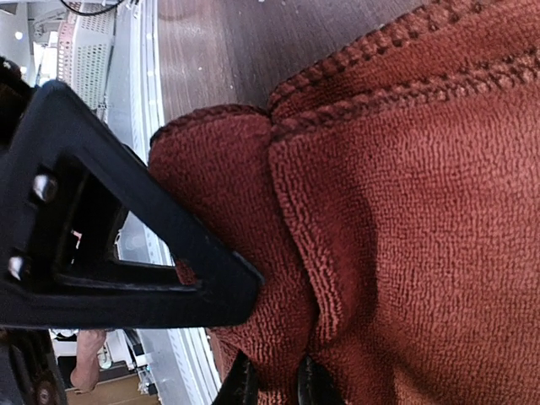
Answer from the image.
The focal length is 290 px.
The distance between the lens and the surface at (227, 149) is seven centimetres.
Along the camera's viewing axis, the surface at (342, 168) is seven centimetres out.
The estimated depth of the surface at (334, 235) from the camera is seven centimetres.
